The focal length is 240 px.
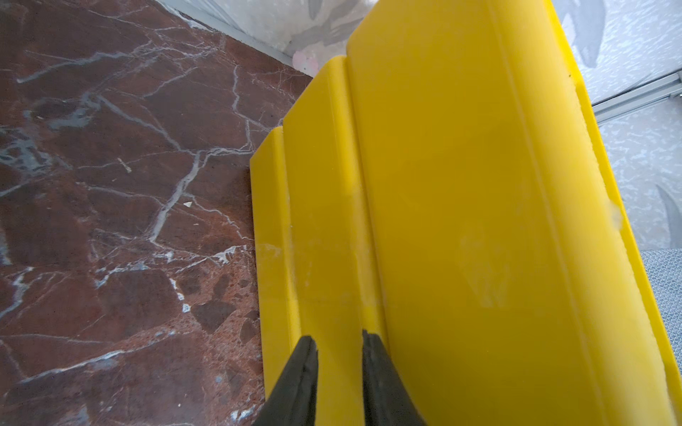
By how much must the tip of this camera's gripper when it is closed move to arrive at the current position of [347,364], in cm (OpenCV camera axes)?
(0.4, 1.6, 1.5)

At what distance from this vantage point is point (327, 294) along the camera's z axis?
0.124m

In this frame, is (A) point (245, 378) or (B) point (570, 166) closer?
(B) point (570, 166)

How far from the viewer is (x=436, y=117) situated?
0.084 metres

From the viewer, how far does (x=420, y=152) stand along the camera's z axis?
0.290ft

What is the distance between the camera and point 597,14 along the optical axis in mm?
327

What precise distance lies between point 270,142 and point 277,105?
4.87 inches

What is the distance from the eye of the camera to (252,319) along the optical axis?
0.214 m

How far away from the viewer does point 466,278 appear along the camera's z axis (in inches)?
2.97

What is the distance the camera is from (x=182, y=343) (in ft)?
0.592

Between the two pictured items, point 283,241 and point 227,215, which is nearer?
point 283,241

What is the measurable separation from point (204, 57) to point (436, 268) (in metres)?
0.282

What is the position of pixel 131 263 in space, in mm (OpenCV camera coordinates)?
(-150, 35, 173)

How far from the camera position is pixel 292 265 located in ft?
0.511

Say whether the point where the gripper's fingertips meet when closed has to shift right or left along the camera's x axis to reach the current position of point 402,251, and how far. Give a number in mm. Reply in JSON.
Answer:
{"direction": "right", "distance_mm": 25}

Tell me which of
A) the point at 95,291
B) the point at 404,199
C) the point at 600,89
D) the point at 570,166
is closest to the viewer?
the point at 570,166

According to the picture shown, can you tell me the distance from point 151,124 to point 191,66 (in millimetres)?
70

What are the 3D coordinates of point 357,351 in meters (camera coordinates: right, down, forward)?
(0.008, 0.058, 0.105)

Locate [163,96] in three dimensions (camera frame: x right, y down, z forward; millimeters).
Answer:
(-154, -95, 209)

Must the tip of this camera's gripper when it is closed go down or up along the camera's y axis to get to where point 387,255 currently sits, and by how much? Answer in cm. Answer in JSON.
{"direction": "up", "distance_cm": 3.3}

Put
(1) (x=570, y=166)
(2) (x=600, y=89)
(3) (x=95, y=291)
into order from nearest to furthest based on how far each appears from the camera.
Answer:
1. (1) (x=570, y=166)
2. (3) (x=95, y=291)
3. (2) (x=600, y=89)

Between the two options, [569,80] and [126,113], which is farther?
[126,113]

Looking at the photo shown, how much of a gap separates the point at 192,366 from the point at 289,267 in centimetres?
11.2

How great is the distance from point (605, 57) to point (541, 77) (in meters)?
0.558

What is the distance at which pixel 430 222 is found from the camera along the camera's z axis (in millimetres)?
85

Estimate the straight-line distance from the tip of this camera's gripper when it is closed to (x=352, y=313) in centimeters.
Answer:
1.6

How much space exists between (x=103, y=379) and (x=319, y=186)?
7.16 inches
